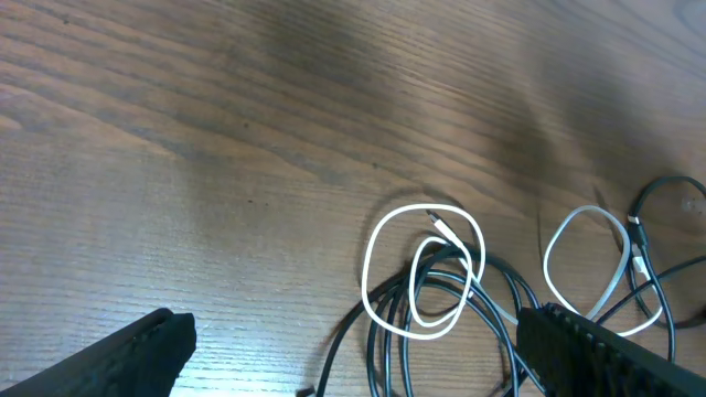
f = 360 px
* **point (471, 30) distance from viewpoint:** 29.0 cm
* **point (645, 161) z distance from camera:** 35.6 cm
* **depth reading for point (363, 213):** 24.8 cm
* **range to point (633, 311):** 33.6 cm
* **larger camera distance point (34, 34) or point (499, 300):** point (499, 300)
